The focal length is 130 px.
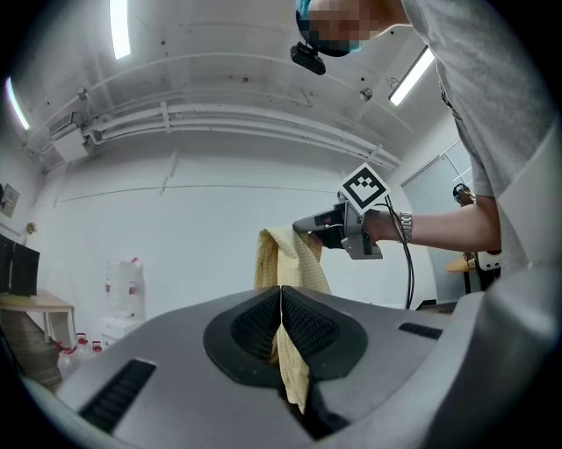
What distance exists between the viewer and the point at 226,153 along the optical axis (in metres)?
1.59

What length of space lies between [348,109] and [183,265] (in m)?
3.41

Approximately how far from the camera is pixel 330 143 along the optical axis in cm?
162.8

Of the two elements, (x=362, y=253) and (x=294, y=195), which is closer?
(x=362, y=253)

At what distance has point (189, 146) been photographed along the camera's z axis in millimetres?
1494

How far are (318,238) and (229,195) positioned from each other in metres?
1.26

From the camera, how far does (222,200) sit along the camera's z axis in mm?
1300

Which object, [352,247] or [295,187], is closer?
[352,247]

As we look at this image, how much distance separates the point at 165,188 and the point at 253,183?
3.307ft

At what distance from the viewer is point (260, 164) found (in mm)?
1646

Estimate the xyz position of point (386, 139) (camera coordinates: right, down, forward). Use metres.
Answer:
(2.327, -1.798, 2.137)

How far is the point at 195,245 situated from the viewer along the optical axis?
41.74 inches

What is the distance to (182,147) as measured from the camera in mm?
1454

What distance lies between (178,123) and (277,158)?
4.358 feet

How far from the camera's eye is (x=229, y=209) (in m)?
1.28

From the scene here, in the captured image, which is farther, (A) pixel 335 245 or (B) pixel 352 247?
(A) pixel 335 245

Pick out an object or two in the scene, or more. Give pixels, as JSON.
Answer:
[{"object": "garment", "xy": [285, 254]}]

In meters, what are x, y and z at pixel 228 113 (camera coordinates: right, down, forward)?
(-0.570, -1.215, 1.177)
